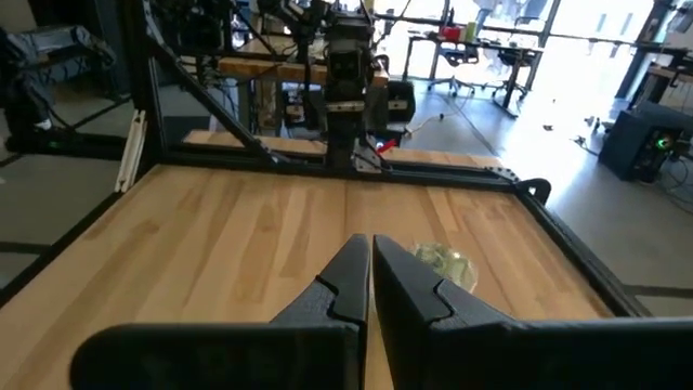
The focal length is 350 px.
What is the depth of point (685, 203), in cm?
257.6
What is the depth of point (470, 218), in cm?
62.2
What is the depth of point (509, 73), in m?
4.405
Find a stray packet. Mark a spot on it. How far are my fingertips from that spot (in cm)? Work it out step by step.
Where the fingertips would meet: at (377, 254), depth ~ 10.9 cm
Stray packet: at (456, 269), depth ~ 42.6 cm
Ahead = object depth - fingertip depth = 42.6 - 10.9 = 31.7 cm
Right of the fingertips ~ 12.6 cm
Down from the fingertips ~ 7.2 cm
Total distance = sqrt(ahead**2 + right**2 + down**2) = sqrt(31.7**2 + 12.6**2 + 7.2**2) = 34.9 cm
